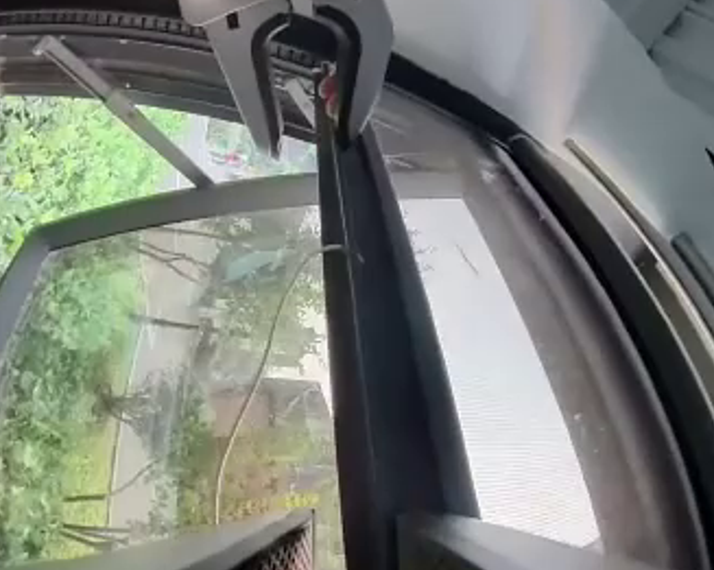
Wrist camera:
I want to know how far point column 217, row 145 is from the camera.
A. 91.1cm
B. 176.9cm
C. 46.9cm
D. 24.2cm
C
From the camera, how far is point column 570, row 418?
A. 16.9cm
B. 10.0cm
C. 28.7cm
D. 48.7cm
C
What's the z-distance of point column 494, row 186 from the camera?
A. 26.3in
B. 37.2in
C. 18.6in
C
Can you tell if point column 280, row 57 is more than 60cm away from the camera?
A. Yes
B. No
B
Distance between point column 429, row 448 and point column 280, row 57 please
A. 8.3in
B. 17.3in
B
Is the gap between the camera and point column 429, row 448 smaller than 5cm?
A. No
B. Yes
A
